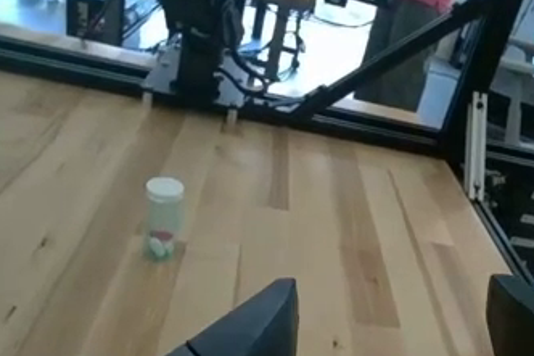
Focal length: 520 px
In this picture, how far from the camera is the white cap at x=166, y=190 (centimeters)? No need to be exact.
39 cm
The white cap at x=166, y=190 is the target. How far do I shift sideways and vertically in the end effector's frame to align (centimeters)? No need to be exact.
14 cm to the left, then 6 cm down
